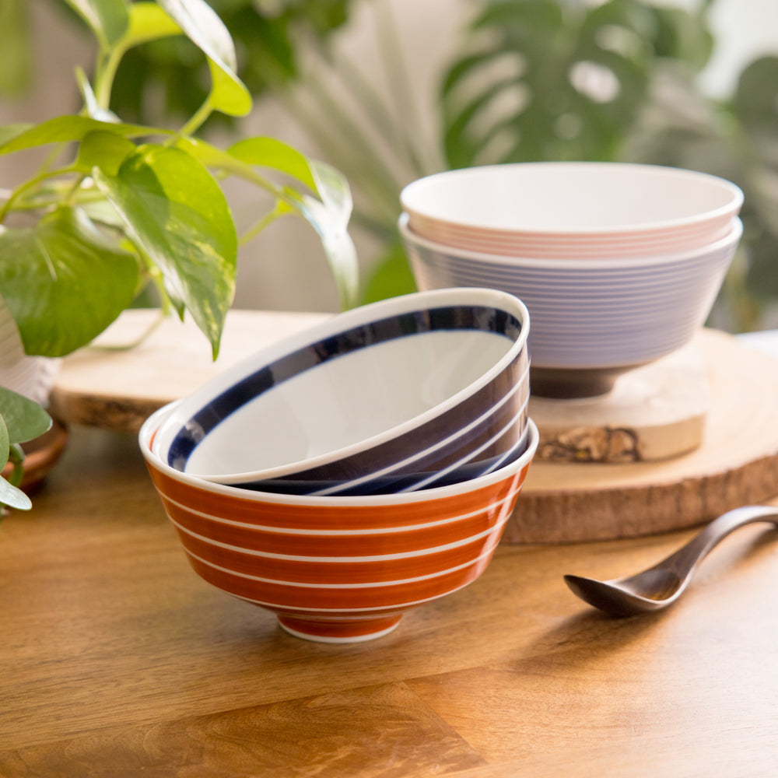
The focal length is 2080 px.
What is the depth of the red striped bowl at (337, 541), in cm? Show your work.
Opposite edges: (138, 441), (530, 466)
True size ≈ 11.4 cm
Apparent size = √((530 − 138)² + (466 − 441)²) = 393 px
Depth = focal length × true size / apparent size = 2080 × 11.4 / 393 = 60.3 cm
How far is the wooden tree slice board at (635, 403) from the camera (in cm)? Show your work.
Opposite edges: (536, 451), (708, 391)
True size ≈ 6.5 cm
Apparent size = √((708 − 536)² + (451 − 391)²) = 182 px
Depth = focal length × true size / apparent size = 2080 × 6.5 / 182 = 74.3 cm
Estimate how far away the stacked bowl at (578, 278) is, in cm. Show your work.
Opposite edges: (398, 229), (742, 229)
True size ≈ 12.0 cm
Apparent size = 742 − 398 = 344 px
Depth = focal length × true size / apparent size = 2080 × 12.0 / 344 = 72.6 cm
